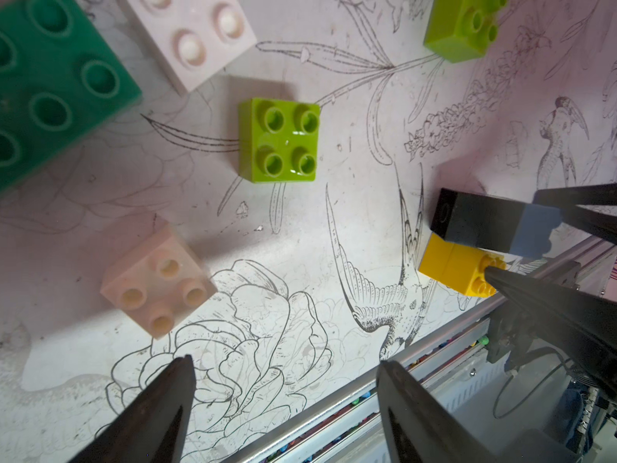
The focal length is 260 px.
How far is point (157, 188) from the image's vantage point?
107 millimetres

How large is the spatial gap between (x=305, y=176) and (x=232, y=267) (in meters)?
0.060

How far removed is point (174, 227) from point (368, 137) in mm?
117

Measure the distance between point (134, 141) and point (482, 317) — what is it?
366 millimetres

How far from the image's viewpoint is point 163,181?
10.7cm

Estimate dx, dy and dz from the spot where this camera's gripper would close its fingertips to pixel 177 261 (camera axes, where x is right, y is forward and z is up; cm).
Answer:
(-4.4, 0.2, 3.8)

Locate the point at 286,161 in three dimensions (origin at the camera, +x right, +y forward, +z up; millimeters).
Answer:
(-10, 112, 28)

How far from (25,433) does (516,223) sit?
278 mm

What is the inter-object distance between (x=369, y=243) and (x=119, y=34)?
162mm

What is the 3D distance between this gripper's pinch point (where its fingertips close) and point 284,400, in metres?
0.109

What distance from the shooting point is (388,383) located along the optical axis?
9.2cm

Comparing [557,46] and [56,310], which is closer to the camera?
[56,310]

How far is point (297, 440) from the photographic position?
0.676 ft

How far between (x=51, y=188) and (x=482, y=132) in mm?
267

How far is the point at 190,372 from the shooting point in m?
0.086

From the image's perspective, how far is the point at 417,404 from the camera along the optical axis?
78 millimetres

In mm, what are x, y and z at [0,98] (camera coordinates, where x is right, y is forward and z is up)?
(-84, 63, 34)

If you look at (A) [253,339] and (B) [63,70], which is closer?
(B) [63,70]

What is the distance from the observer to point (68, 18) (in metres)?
0.065

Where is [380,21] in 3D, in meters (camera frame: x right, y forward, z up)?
(0.037, 0.139, 0.104)

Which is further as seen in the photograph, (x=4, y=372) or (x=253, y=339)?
(x=253, y=339)

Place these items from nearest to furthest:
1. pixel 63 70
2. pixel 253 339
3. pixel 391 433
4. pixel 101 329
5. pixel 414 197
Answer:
pixel 63 70, pixel 391 433, pixel 101 329, pixel 253 339, pixel 414 197

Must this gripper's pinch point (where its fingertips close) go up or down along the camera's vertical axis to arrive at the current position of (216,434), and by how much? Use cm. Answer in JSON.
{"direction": "down", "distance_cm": 7.1}

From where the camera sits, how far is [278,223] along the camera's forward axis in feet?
0.465

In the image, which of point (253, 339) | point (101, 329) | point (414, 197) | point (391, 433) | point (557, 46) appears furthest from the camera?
point (557, 46)

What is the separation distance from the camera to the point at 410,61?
0.516ft

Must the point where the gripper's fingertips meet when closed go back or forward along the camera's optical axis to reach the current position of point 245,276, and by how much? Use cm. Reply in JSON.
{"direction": "forward", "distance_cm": 4.5}
